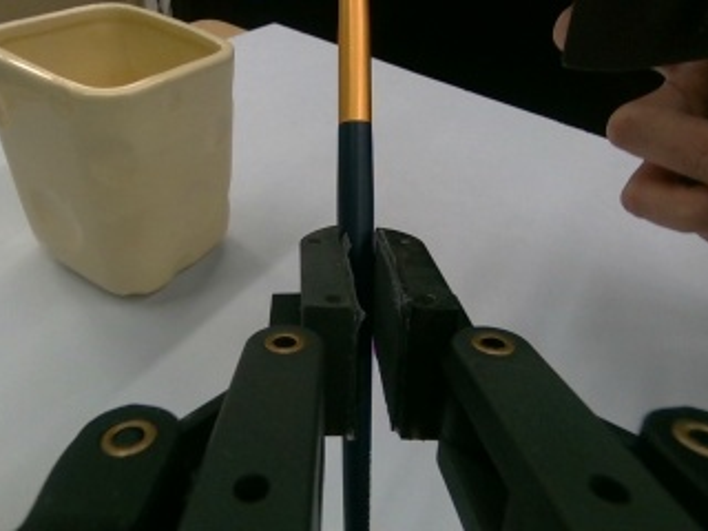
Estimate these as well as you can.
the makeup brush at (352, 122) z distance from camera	0.093 m
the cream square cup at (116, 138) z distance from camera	0.171 m
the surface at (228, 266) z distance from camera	0.266 m
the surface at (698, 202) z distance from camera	0.169 m
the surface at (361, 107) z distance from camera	0.093 m
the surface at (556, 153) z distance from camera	0.431 m
